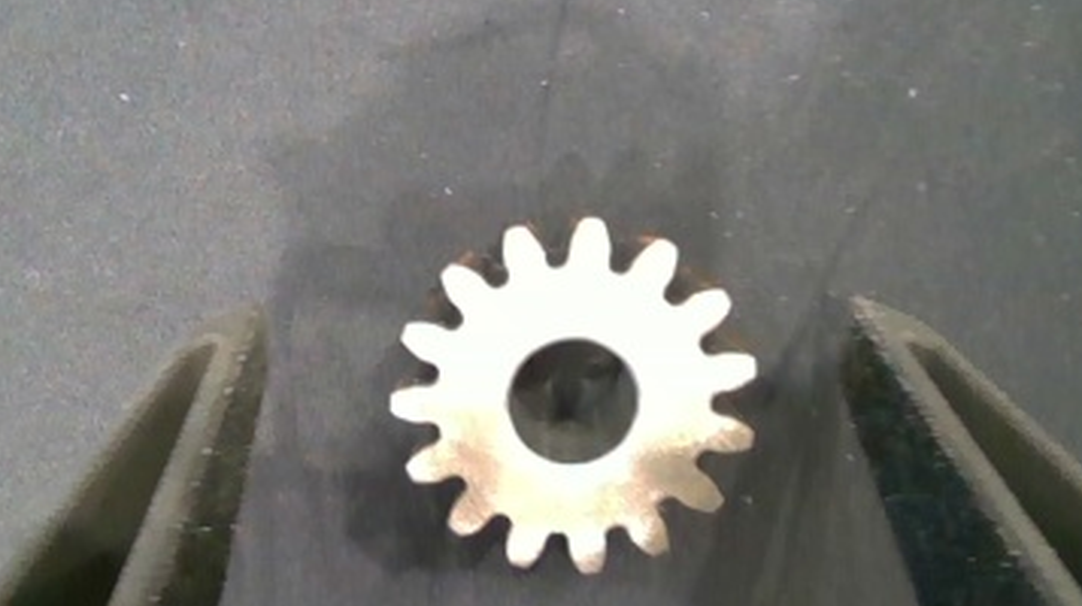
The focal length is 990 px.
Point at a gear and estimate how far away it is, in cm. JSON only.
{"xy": [574, 301], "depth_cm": 12.1}
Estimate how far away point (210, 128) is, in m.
0.134
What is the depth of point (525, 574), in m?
0.144
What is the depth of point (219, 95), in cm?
13.3
